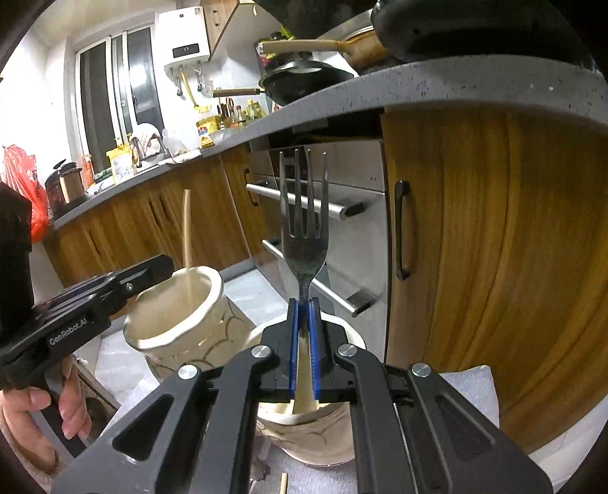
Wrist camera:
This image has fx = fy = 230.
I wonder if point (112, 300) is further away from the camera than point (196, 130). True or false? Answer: false
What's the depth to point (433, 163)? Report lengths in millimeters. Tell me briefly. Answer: Close to 224 millimetres.
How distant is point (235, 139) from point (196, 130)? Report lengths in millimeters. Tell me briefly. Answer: It's about 972 millimetres.
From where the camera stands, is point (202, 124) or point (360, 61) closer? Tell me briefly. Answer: Looks like point (360, 61).
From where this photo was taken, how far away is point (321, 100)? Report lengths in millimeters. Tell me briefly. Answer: About 295 millimetres.
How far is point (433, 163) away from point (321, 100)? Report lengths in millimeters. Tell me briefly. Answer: Around 186 millimetres, point to point.
